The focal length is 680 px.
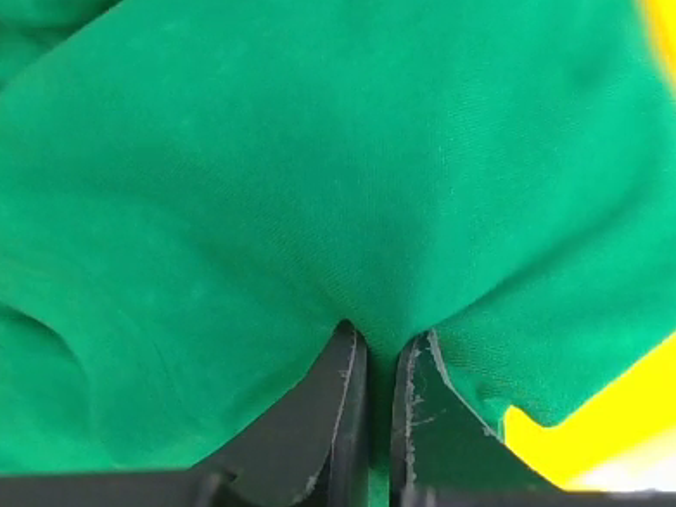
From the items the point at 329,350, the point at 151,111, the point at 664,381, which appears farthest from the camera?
the point at 664,381

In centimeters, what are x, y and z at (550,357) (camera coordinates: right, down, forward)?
(4.6, 2.2, 14.1)

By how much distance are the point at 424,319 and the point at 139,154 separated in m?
0.070

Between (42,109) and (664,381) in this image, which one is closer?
(42,109)

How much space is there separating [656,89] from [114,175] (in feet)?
0.389

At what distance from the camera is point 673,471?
0.899 ft

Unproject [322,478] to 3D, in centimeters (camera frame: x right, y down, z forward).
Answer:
(-0.2, 2.4, 7.4)

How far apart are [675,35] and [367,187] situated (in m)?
0.129

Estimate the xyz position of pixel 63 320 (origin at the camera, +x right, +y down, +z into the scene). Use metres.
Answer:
(-0.060, 0.015, 0.157)

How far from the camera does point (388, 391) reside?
104 mm

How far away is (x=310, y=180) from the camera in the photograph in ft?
0.454

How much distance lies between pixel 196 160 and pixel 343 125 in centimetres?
3.2

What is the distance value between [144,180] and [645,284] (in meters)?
0.111

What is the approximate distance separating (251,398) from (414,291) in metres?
0.042

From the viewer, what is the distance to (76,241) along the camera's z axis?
15.5 cm

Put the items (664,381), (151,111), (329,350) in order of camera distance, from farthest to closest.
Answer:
(664,381) → (151,111) → (329,350)

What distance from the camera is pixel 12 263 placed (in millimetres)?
159

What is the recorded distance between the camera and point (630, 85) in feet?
0.447

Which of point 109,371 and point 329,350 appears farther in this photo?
point 109,371

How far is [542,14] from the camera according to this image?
13.5cm

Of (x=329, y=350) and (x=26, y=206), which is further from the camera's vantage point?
(x=26, y=206)

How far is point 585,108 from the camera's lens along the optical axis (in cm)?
13.5

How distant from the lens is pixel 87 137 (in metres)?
0.151
